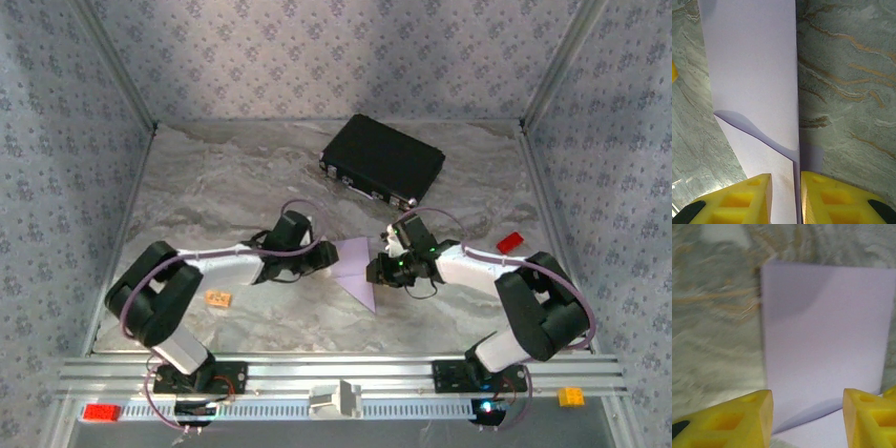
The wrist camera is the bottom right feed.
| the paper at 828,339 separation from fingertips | 6 cm. |
